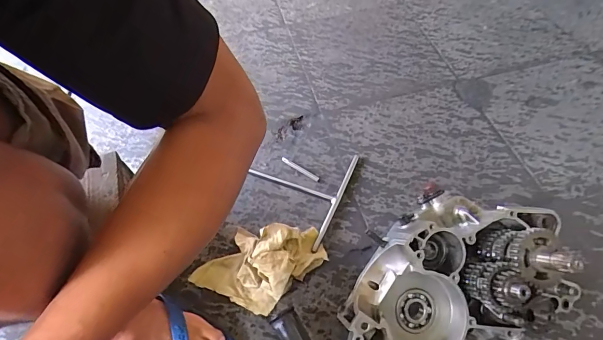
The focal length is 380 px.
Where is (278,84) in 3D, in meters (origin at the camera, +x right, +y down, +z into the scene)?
(-0.049, -0.179, 0.787)

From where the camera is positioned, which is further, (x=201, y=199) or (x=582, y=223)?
(x=582, y=223)

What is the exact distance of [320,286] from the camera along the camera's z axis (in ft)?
1.76

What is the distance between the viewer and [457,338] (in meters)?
0.43

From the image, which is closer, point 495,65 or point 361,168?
point 361,168

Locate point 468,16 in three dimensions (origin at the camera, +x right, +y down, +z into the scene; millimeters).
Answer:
(392, -362, 888)

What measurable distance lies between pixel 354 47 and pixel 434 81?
19.1 cm

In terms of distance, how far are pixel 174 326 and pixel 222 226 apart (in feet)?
0.54

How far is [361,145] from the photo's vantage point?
0.68m

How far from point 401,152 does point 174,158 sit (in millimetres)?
488

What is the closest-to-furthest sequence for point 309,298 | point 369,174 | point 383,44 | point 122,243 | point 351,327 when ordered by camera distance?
point 122,243 → point 351,327 → point 309,298 → point 369,174 → point 383,44

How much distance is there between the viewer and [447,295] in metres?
0.45

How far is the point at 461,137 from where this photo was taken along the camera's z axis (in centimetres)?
67.8

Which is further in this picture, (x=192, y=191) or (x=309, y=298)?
(x=309, y=298)

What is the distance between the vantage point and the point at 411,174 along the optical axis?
2.093 ft

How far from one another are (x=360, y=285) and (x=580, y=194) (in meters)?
0.42

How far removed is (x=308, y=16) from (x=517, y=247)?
28.94 inches

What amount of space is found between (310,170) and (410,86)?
285 mm

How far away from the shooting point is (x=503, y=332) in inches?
17.38

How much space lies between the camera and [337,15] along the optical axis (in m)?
0.88

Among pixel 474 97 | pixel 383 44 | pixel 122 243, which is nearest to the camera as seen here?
pixel 122 243

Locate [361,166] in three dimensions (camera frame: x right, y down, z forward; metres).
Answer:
(0.104, -0.005, 0.652)

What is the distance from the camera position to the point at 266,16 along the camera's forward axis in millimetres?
902
